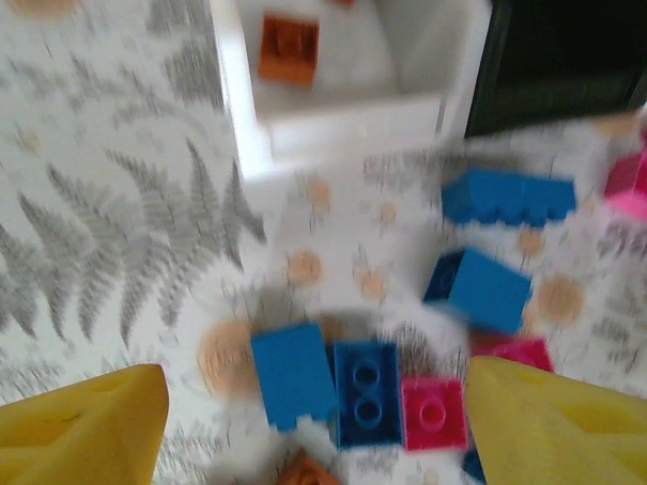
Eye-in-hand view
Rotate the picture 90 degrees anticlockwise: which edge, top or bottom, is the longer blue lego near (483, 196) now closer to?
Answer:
top
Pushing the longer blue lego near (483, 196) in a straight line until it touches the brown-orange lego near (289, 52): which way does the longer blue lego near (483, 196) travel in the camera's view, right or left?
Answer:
left
